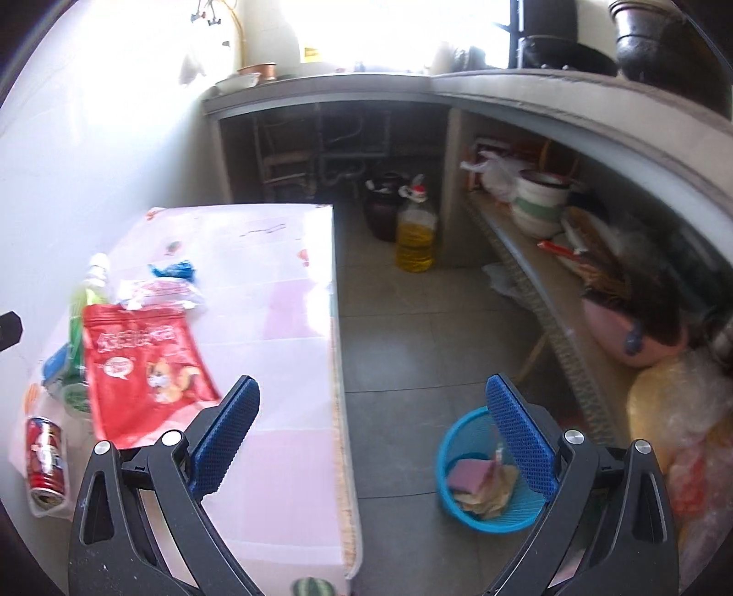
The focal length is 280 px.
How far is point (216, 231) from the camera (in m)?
0.470
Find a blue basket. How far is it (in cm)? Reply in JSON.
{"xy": [474, 437], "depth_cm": 53.2}
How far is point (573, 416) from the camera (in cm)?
53.9
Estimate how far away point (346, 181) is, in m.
1.463
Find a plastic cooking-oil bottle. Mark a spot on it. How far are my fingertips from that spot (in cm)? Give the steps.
Where the fingertips would meet: at (377, 380), depth ≈ 12.9 cm
Plastic cooking-oil bottle: at (416, 218), depth ≈ 104.0 cm
Ahead = object depth - fingertip depth = 104.0 - 12.9 = 91.1 cm
Right of the fingertips ≈ 15.7 cm
Down from the fingertips ≈ -35.7 cm
Total distance = √(ahead² + right² + down²) = √(91.1² + 15.7² + (-35.7)²) = 99.1 cm
